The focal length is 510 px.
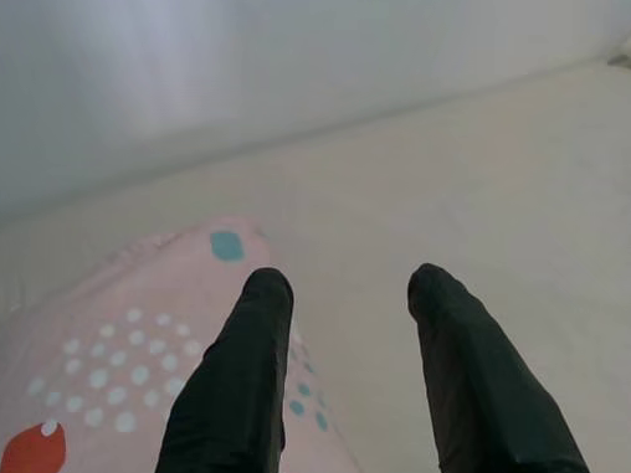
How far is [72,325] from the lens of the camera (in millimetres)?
412

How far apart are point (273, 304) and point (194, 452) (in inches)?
1.24

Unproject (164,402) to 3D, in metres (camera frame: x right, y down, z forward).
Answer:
(-0.104, 0.115, 0.355)

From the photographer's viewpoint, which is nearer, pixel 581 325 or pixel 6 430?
pixel 6 430

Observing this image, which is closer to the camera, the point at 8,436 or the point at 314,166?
the point at 8,436

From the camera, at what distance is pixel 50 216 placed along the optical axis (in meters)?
0.77

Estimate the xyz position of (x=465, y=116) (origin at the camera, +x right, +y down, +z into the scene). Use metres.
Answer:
(0.259, -0.209, 0.872)

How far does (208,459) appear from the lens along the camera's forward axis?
0.06 meters

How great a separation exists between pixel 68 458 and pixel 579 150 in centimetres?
77.7

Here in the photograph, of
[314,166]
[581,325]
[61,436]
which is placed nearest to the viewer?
[61,436]

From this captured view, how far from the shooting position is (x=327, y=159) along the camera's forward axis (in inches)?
31.74

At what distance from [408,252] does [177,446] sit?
1.921ft

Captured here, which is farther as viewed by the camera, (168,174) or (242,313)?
(168,174)

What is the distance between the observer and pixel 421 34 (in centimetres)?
82.4

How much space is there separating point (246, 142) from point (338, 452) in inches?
22.33

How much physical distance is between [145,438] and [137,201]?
1.656ft

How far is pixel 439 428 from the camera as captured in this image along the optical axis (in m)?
0.08

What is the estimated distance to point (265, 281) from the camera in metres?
0.10

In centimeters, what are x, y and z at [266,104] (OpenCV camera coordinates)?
(-7.9, -21.1, 80.5)

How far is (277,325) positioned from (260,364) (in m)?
0.01

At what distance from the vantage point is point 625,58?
98.0 centimetres

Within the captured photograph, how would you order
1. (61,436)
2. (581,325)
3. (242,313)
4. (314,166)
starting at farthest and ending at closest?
(314,166) → (581,325) → (61,436) → (242,313)

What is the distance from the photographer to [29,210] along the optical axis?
0.78 meters
